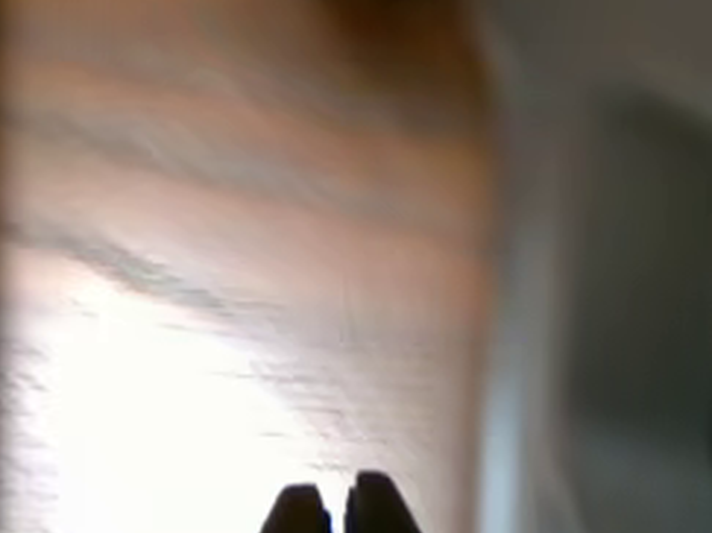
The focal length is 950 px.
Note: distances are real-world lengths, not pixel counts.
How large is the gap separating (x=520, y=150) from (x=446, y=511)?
0.061 m

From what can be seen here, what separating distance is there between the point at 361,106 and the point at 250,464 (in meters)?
0.061

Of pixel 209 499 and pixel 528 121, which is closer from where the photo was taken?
pixel 528 121

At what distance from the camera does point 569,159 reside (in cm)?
14.1

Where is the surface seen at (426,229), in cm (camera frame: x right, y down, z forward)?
(1.1, -0.6, 14.4)

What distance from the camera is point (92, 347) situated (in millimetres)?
151

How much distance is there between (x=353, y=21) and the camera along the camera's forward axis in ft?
0.441

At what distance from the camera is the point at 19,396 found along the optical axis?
6.07 inches

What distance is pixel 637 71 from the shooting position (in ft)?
0.445

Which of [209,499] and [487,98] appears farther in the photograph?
[209,499]

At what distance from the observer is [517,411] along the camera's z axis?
154 mm

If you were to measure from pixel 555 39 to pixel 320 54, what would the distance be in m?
0.034

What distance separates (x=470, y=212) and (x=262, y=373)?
0.042 metres

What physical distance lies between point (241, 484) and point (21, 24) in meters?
0.080

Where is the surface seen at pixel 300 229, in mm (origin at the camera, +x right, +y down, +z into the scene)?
(-9, -6, 144)

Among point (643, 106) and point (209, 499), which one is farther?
point (209, 499)

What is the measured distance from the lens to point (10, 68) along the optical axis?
136mm

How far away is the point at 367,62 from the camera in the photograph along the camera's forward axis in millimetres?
136

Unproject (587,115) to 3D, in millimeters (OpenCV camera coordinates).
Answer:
(34, -22, 138)

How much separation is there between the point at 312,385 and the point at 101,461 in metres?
0.038

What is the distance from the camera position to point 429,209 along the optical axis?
0.143 m
